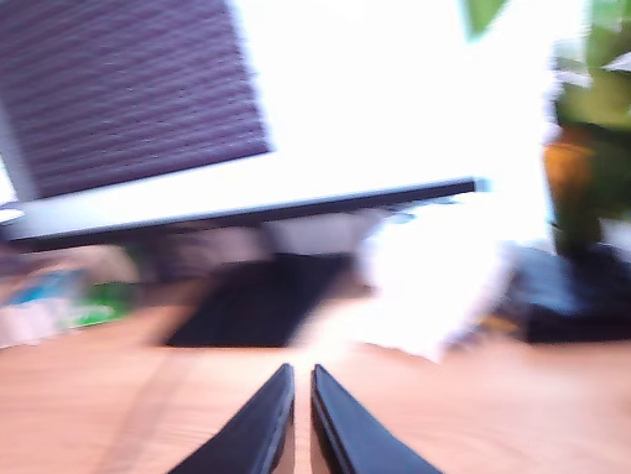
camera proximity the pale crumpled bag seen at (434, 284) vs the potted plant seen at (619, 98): The potted plant.
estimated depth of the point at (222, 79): 0.475 m.
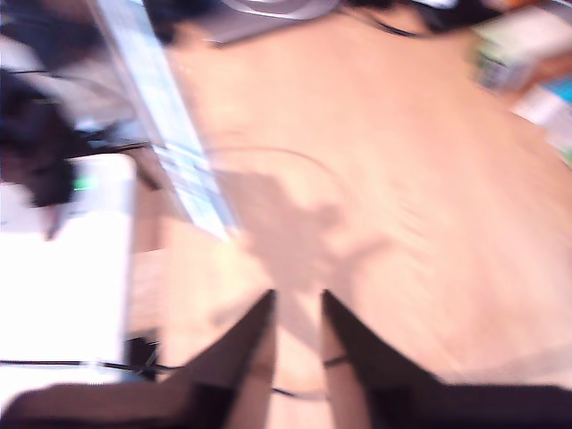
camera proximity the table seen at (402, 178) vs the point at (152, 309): The point at (152, 309).
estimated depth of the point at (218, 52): 0.614 m.
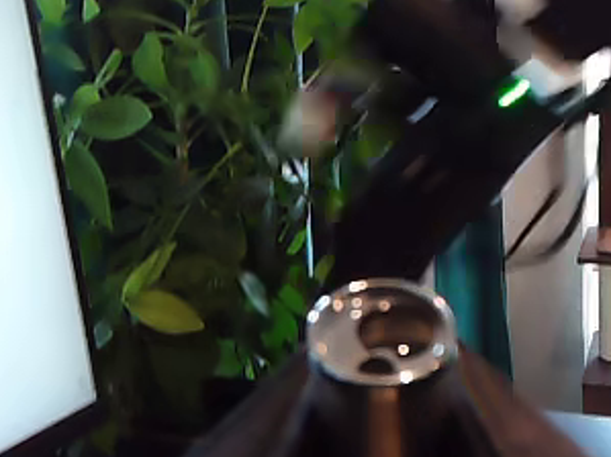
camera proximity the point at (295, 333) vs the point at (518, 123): The point at (518, 123).
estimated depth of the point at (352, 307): 0.114 m.
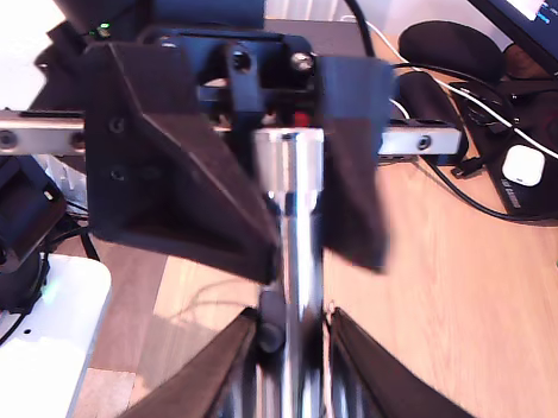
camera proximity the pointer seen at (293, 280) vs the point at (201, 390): The point at (201, 390).
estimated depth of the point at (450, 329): 0.542 m.
